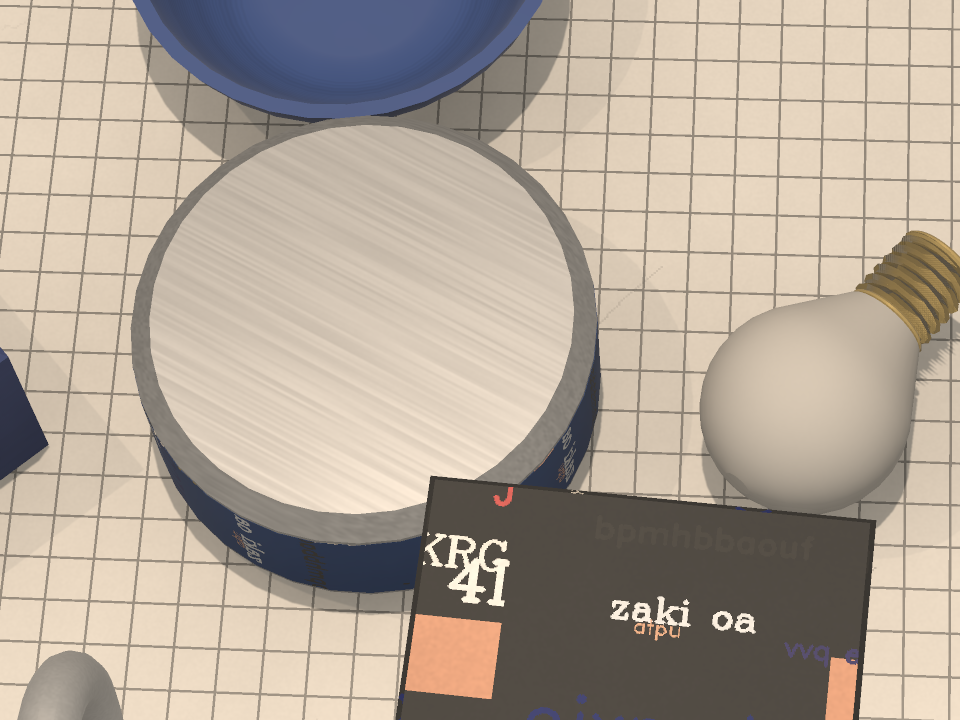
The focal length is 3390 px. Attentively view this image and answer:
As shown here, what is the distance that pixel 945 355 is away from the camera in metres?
0.640

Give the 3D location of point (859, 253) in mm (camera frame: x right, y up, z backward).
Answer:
(73, 20, -650)

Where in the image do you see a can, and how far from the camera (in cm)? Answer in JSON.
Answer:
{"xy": [362, 343], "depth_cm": 61.0}

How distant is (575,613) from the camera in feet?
1.472

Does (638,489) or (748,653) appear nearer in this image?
(748,653)

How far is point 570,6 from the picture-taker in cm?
67.5

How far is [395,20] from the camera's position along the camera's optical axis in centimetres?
67.1

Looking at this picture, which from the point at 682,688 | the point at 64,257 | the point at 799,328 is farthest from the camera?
the point at 64,257

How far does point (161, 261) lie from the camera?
0.618 metres

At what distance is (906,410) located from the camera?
60.9 cm

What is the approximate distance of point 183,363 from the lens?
0.610 meters

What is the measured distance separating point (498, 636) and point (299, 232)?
18.5 centimetres

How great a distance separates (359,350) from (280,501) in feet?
0.104

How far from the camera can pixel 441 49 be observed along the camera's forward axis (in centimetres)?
66.6

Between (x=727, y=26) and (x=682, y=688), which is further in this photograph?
(x=727, y=26)

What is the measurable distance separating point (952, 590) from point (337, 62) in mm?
160

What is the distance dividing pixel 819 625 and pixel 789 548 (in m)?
0.011

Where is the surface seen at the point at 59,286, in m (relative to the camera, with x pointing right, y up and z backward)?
(-0.081, 0.014, -0.656)
